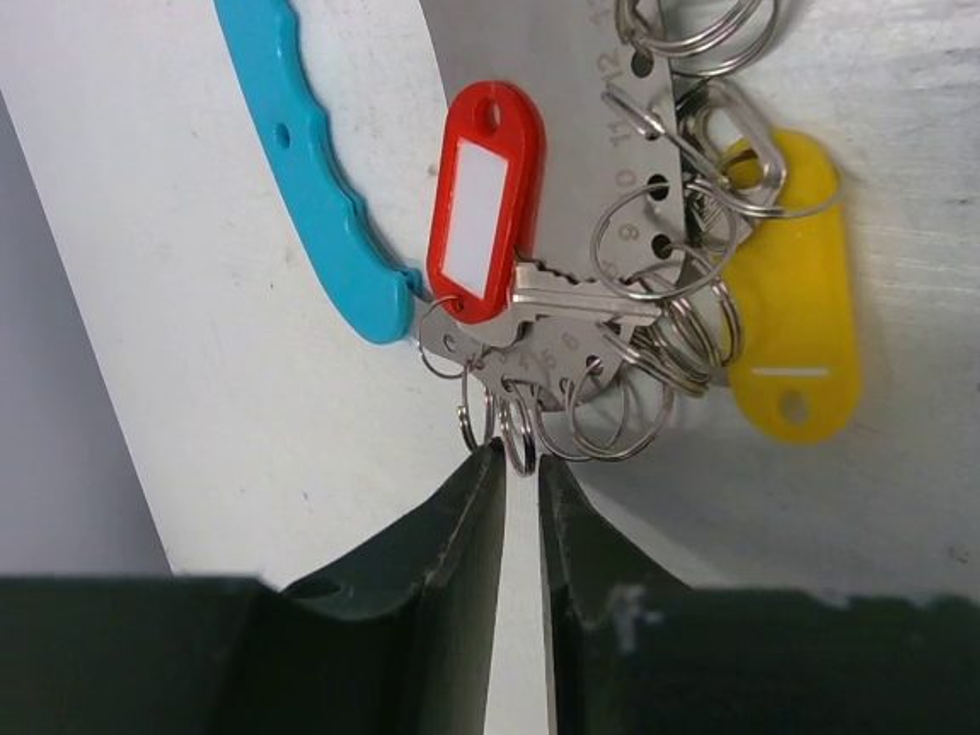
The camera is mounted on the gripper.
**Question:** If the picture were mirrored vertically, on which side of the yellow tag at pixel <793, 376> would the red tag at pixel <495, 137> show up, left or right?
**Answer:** left

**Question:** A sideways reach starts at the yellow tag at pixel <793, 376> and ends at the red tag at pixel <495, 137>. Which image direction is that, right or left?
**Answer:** left

